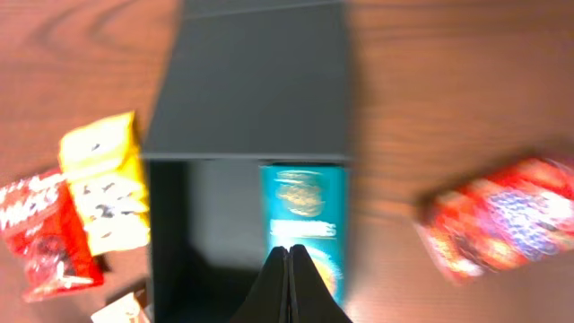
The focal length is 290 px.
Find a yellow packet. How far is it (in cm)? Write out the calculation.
Pixel: (100, 162)
Endpoints: (94, 122), (116, 249)
Span in pixels = √((116 - 94)² + (249 - 122)²) = 129 px
Actual span ≈ 16.8 cm
Depth = focal length × actual span / span in pixels = 290 × 16.8 / 129 = 37.8 cm
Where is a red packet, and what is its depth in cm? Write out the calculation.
Pixel: (40, 223)
Endpoints: (25, 179), (65, 292)
Span in pixels = √((65 - 25)² + (292 - 179)²) = 120 px
Actual span ≈ 16.1 cm
Depth = focal length × actual span / span in pixels = 290 × 16.1 / 120 = 38.9 cm
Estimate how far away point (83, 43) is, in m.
0.379
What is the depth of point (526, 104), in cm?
28.6
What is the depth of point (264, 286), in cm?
6.6
